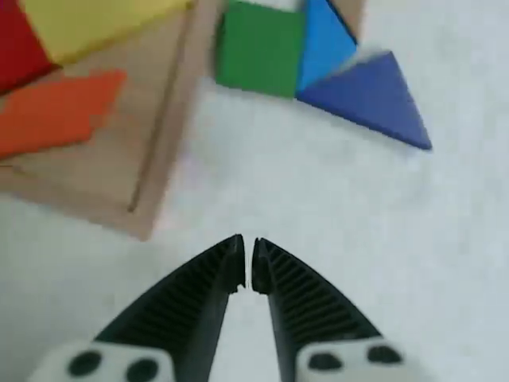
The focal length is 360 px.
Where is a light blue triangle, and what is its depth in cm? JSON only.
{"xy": [326, 44], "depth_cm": 17.3}
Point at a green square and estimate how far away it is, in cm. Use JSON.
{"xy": [259, 47], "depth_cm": 17.1}
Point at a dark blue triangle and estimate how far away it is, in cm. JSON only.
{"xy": [369, 95], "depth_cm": 17.3}
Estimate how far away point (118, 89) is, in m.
0.172
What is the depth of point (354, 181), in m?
0.184
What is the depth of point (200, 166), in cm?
18.4
